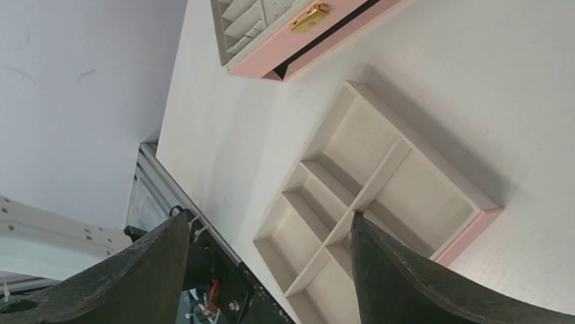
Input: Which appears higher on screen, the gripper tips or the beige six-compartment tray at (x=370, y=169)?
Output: The beige six-compartment tray at (x=370, y=169).
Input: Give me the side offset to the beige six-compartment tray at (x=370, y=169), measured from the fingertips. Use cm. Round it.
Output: 9 cm right.
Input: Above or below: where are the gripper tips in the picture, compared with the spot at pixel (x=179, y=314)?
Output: Above.
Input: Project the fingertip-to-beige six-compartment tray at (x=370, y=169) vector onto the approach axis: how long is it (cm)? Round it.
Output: 16 cm.
